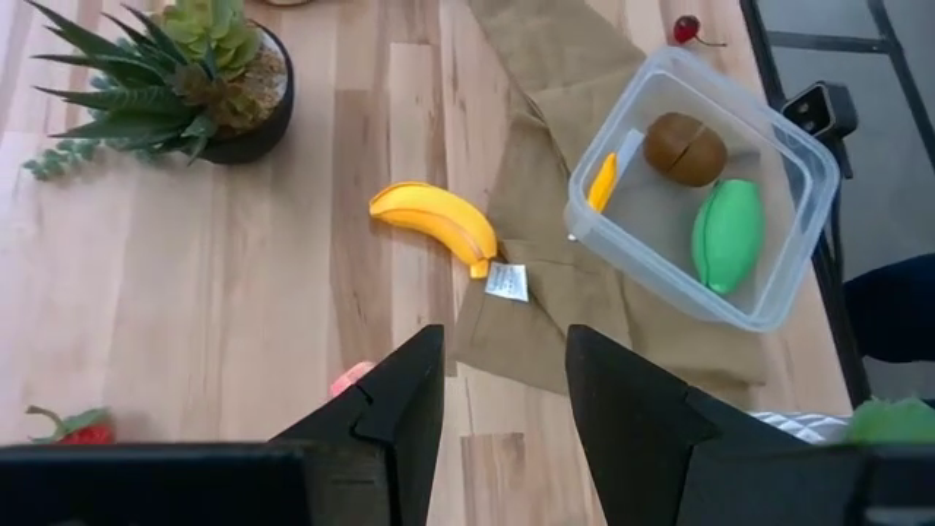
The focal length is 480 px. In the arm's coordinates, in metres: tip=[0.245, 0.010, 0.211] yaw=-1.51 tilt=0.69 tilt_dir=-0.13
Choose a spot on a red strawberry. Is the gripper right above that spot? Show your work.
Red strawberry: pixel (73, 428)
Where the gripper would land: (435, 402)
Error right in the image ≈ -0.208 m
Error up in the image ≈ -0.018 m
Image right, in the arm's axes = (cos(yaw), sin(yaw)) = (cos(-1.51), sin(-1.51)) = (0.061, -0.998)
Image up, in the arm's axes = (-sin(yaw), cos(yaw)) = (0.998, 0.061)
Move = error right × image right + error up × image up = -0.208 × (0.061, -0.998) + (-0.018) × (0.998, 0.061) = (-0.031, 0.206) m
Goal = tip + move = (0.245, 0.010) + (-0.031, 0.206) = (0.214, 0.216) m
Length of the move = √((-0.031)² + 0.206²) = 0.208 m
Lined up (within 0.02 m)? 0.208 ≥ 0.02, so no
